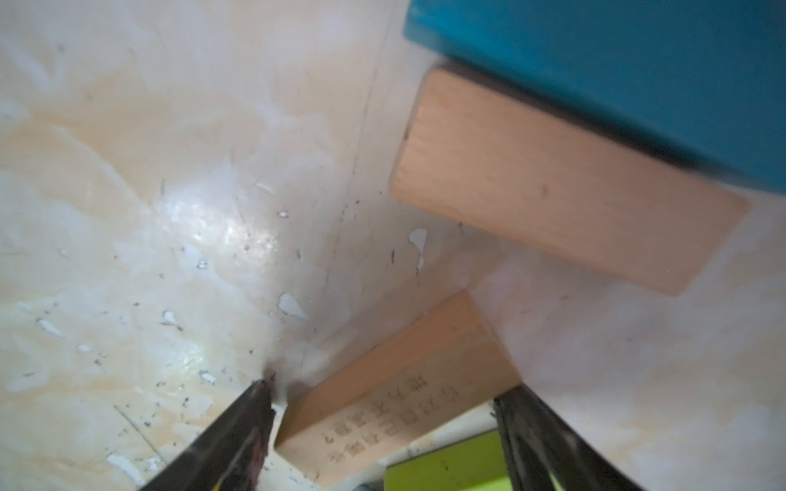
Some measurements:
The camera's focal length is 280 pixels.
Input: How distant is the plain tan block near 553,183 from the gripper fingertips? Tell me briefly.
Output: That's about 0.080m.
Input: How far left/right must the TCP travel to sit in line with the teal bar near 616,77? Tell me briefly.
Output: Something like 0.042m to the right.
Input: Guess how far the teal bar near 616,77 is from the lens. Tell me briefly.
Output: It's about 0.051m away.
